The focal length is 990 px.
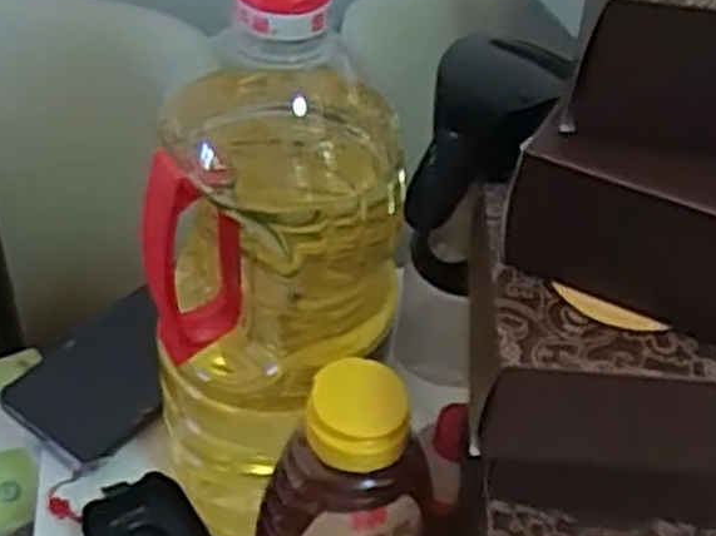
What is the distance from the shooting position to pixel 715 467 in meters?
0.322

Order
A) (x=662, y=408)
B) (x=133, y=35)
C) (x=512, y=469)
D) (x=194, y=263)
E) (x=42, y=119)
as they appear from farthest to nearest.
(x=42, y=119), (x=133, y=35), (x=194, y=263), (x=512, y=469), (x=662, y=408)

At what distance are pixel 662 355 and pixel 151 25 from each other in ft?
1.832

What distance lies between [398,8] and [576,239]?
47.6cm

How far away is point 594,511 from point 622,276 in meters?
0.100

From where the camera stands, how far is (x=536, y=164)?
30.3 centimetres

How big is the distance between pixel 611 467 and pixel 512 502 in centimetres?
4.9

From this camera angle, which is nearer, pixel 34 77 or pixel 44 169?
pixel 34 77

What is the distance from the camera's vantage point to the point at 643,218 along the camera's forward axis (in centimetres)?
30.3

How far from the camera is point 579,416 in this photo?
0.311 m

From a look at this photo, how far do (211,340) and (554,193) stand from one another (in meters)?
0.181

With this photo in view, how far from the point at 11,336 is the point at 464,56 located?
0.433 metres

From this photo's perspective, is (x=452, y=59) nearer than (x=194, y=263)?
Yes

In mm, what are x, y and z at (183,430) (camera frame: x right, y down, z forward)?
(-85, 79, 477)

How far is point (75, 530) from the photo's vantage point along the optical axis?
0.495 metres

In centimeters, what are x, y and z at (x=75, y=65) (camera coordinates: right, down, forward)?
(-22.8, -16.4, 78.1)

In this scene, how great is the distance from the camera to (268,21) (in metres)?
0.334

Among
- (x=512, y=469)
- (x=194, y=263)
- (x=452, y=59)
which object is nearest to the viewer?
(x=512, y=469)

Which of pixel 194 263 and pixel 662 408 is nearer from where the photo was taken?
pixel 662 408

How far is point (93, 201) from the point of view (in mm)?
925

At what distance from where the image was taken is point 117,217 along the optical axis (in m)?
0.940

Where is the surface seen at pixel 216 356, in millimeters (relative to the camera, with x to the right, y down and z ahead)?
(-62, 39, 431)

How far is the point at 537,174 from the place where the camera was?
12.00 inches
